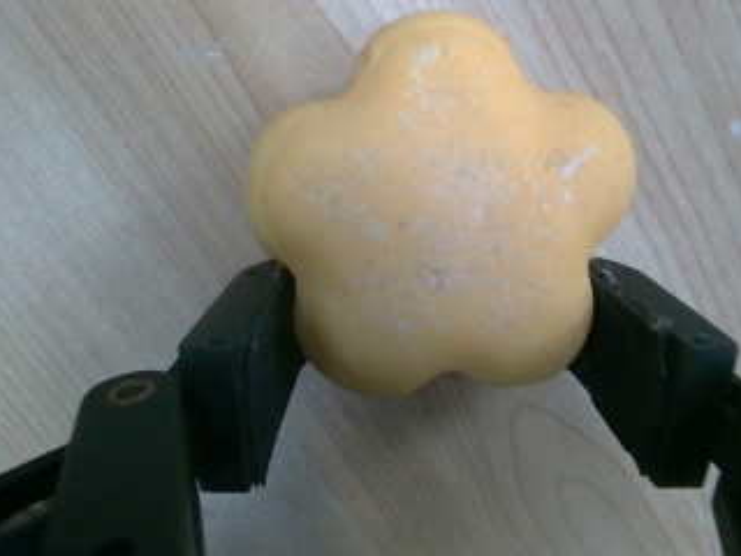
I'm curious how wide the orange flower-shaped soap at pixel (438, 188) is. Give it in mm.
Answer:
56
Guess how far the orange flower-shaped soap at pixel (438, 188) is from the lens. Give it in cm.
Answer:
7.1
